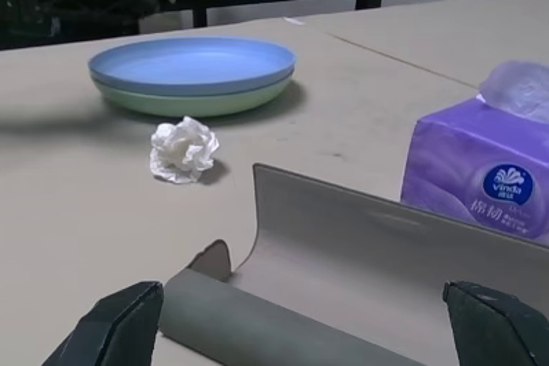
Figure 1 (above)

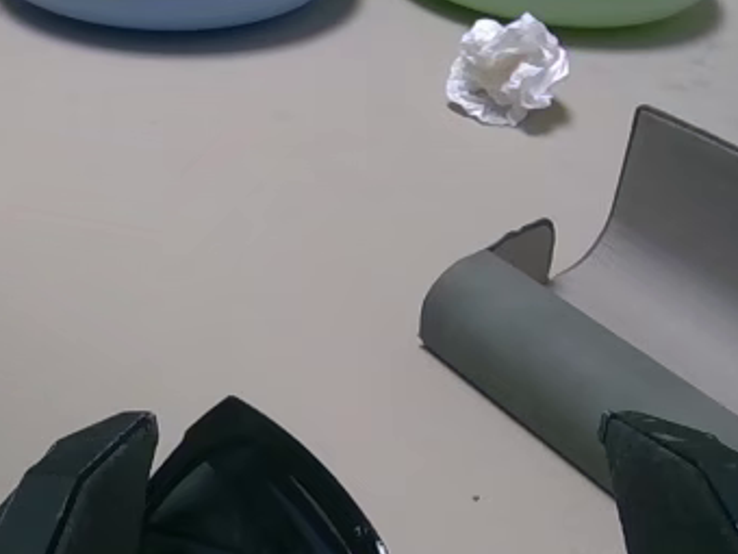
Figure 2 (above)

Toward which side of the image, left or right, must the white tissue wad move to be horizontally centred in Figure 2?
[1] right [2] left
2
